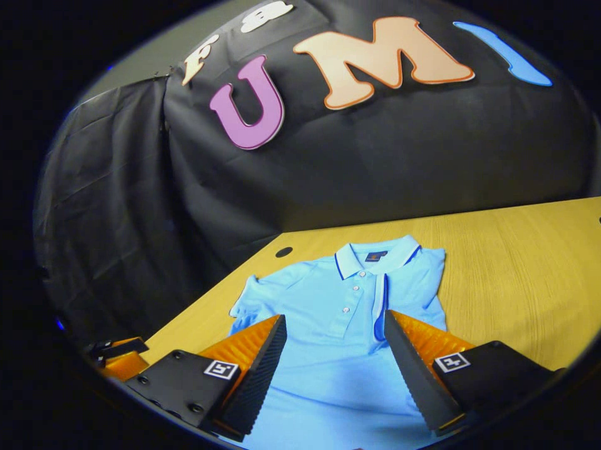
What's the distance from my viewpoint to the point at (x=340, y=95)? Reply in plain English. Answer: 14.0 inches, roughly.
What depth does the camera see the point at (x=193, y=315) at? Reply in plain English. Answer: The camera is 16.0 inches from the point at (x=193, y=315).
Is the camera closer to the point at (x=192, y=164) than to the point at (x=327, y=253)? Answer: No.
